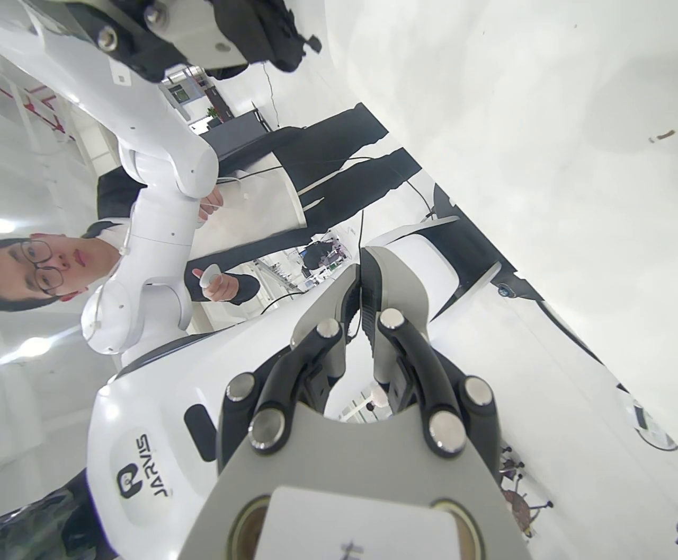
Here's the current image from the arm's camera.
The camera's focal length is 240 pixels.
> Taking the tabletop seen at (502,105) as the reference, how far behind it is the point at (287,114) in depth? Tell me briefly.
By about 10.4 ft.
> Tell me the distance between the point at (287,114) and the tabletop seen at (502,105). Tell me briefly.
They're about 12.9 ft apart.
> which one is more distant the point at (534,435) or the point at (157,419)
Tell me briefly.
The point at (534,435) is more distant.
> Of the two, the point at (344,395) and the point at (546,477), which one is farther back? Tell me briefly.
Farther: the point at (546,477)
